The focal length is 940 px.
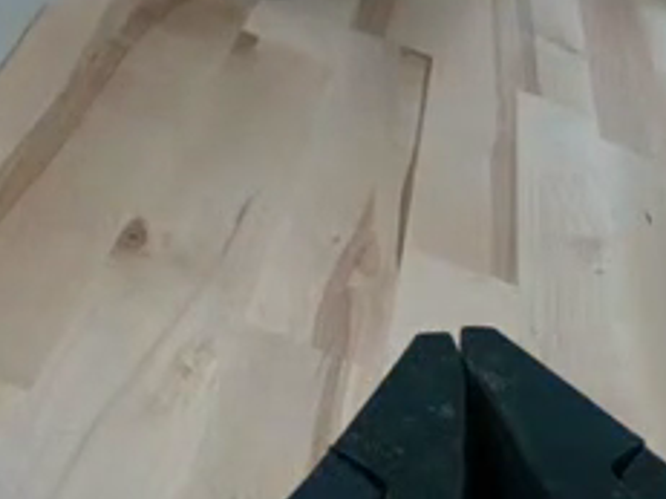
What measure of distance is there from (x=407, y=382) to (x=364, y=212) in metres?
0.25

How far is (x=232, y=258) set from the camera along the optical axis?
297 millimetres

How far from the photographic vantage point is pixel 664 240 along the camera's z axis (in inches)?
15.27

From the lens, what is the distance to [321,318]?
0.945ft

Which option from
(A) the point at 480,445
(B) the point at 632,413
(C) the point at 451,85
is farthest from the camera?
(C) the point at 451,85

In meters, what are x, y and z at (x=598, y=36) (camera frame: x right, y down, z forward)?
(0.158, -0.127, 0.544)

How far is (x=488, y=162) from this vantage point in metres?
0.39

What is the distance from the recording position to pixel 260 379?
0.861 ft

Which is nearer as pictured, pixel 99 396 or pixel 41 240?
pixel 99 396

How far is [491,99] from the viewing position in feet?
1.43

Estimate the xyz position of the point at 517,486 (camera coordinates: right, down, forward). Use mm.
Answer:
(15, 19, 75)

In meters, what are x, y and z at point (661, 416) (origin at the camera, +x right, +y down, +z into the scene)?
(0.107, 0.054, 0.302)

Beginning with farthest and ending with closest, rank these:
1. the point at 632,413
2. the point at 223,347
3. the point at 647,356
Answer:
the point at 647,356 → the point at 632,413 → the point at 223,347

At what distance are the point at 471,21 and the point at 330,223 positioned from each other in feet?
0.72

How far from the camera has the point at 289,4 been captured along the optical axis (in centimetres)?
44.5

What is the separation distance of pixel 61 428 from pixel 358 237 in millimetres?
129

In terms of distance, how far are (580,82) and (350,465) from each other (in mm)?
444

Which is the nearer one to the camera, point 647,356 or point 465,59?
point 647,356

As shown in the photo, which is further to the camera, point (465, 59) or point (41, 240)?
point (465, 59)

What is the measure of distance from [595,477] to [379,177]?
0.29 metres

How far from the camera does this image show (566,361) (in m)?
0.31

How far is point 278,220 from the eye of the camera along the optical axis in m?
0.32

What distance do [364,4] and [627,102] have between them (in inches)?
5.77
